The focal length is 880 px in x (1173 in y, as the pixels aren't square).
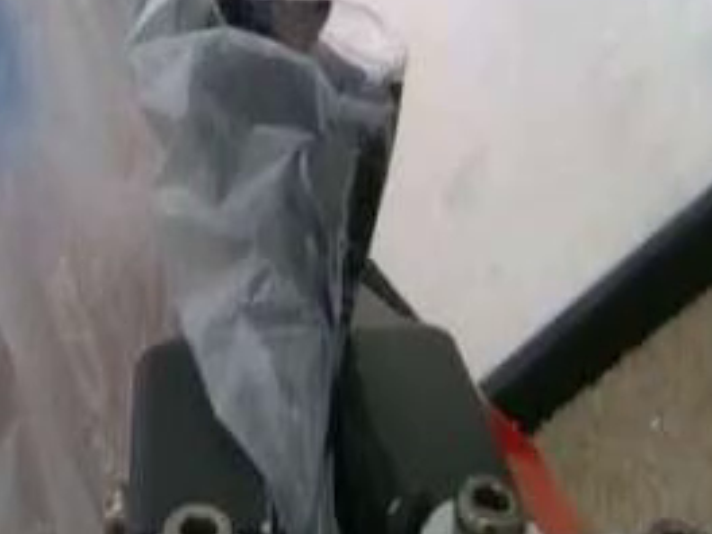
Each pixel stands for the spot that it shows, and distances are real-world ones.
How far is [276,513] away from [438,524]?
0.055 ft

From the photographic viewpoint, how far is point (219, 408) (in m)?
0.098

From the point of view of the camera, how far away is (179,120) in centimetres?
10.2

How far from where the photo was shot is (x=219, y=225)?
10.2cm

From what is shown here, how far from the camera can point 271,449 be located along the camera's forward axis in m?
0.096

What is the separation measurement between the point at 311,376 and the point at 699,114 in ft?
1.740

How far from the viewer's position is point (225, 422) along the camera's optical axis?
9.7cm

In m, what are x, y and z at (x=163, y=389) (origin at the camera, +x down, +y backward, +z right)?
(0.011, -0.104, -0.024)

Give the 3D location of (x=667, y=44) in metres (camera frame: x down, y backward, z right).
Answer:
(-0.095, -0.551, 0.174)

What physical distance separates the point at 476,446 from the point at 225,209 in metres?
0.035

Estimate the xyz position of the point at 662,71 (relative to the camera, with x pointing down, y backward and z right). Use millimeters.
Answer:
(-85, -556, 173)

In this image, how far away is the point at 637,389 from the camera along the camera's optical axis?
0.594 metres

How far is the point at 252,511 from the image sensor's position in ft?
0.298

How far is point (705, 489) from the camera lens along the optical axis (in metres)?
0.541

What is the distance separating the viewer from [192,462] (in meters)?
0.095
